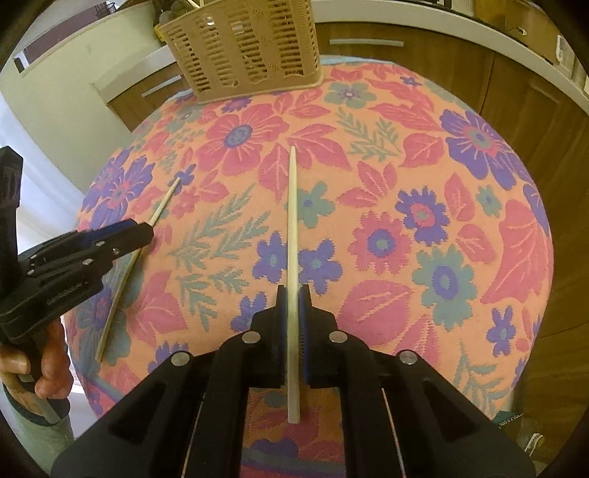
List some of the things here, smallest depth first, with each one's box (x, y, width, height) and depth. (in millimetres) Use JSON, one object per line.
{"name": "floral tablecloth", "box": [66, 63, 487, 414], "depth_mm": 133}
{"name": "wooden cabinet", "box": [108, 63, 82, 68], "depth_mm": 442}

